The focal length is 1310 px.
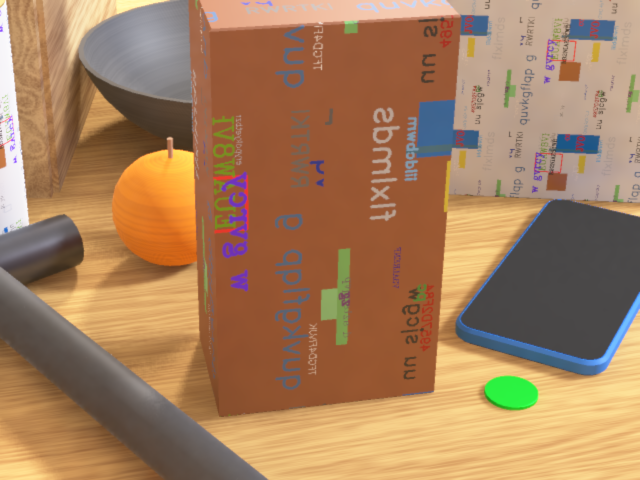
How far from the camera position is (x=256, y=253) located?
0.51m

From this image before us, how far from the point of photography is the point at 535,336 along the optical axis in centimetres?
59.0

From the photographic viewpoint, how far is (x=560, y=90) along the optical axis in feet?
2.28

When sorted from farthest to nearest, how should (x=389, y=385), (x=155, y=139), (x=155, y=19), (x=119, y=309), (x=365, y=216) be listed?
(x=155, y=19)
(x=155, y=139)
(x=119, y=309)
(x=389, y=385)
(x=365, y=216)

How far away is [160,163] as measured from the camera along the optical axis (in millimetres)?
633

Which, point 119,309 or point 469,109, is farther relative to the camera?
point 469,109

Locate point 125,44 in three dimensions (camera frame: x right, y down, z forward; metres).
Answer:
(-0.123, -0.123, 0.824)

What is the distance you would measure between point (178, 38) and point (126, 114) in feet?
0.40

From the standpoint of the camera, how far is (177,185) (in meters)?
0.62

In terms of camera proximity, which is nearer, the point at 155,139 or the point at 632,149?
the point at 632,149

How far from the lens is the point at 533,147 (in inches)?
27.99

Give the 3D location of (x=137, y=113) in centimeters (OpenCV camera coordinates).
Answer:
(-10.2, -7.1, 73.1)

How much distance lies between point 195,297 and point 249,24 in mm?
195

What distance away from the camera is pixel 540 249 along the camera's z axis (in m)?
0.66

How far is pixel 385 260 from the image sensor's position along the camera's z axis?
52.6cm

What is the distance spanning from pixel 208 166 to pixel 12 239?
16.0 cm

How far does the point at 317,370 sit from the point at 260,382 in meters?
0.02
